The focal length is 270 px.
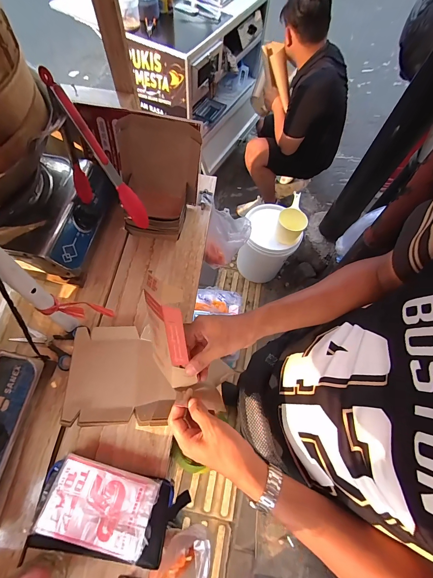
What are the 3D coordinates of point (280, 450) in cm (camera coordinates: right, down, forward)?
(10.2, 25.9, 43.9)

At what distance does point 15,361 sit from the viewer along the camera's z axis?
1.545ft

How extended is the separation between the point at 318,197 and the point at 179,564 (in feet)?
6.009

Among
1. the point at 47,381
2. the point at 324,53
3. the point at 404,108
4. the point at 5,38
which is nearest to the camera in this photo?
the point at 5,38

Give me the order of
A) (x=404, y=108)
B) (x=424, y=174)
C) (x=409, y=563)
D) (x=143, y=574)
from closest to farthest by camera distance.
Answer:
(x=409, y=563) < (x=143, y=574) < (x=424, y=174) < (x=404, y=108)

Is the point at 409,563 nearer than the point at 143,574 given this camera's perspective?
Yes

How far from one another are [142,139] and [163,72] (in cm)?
83.5

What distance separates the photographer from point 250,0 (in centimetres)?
130.3

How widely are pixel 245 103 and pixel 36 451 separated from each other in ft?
6.197

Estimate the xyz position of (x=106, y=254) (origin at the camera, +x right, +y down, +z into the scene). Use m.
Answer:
(-0.274, -0.086, 0.679)

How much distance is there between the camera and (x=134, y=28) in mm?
1162

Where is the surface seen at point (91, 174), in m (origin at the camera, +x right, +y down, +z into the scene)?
(-0.301, -0.277, 0.662)

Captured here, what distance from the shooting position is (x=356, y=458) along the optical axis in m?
0.306

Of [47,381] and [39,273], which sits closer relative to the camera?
[47,381]

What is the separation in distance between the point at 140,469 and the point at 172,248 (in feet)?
1.564

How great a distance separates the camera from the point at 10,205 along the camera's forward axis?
55.6 cm

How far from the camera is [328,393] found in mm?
346

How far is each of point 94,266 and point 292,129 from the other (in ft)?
3.775

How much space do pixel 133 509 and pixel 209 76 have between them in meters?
1.465

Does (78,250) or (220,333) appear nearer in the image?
(220,333)

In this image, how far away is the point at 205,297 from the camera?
117.0cm

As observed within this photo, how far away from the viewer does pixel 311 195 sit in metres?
1.790

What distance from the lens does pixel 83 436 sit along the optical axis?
1.660ft
